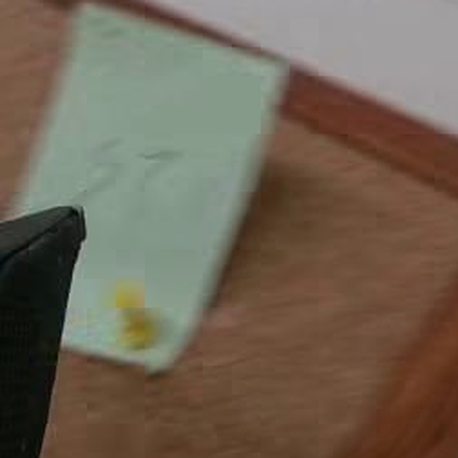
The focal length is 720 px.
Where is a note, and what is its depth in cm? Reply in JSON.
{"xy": [156, 165], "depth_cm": 15.8}
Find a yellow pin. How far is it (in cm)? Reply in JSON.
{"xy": [129, 315], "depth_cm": 15.1}
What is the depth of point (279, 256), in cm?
16.3
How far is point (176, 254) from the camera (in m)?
0.157
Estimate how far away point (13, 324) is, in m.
0.075
